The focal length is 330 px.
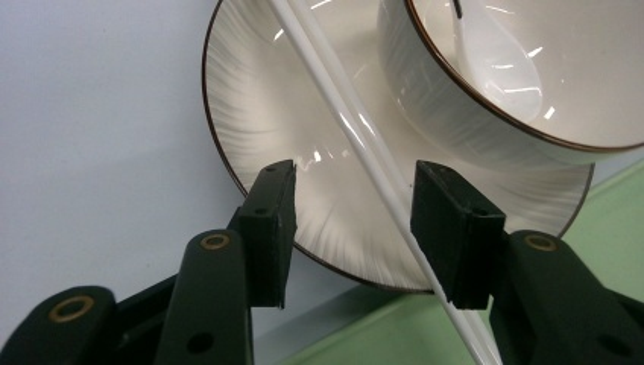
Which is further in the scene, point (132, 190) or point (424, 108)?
point (132, 190)

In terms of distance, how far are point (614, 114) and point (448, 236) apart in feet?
0.33

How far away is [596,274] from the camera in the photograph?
167 mm

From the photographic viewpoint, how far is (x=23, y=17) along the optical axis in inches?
6.00

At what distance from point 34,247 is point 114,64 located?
8.7 centimetres

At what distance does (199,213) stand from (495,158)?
0.12 metres

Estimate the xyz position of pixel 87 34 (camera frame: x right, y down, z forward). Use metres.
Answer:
(-0.112, -0.071, 0.156)

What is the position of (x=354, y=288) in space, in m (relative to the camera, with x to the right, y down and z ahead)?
(0.014, 0.047, 0.147)

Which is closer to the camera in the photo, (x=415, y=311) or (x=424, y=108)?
(x=424, y=108)

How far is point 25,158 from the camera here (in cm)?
13.8

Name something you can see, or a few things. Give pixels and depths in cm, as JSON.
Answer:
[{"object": "white chopsticks", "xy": [357, 130], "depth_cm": 15.6}, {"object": "plate", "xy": [258, 114], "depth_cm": 15.1}]

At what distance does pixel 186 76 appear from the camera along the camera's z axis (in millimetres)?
159

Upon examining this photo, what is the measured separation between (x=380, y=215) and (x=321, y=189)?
29 mm

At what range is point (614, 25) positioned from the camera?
13.3 cm

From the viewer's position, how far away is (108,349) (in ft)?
0.19

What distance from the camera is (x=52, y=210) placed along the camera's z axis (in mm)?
136

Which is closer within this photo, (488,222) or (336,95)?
(488,222)

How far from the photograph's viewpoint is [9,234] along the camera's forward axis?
0.13 metres
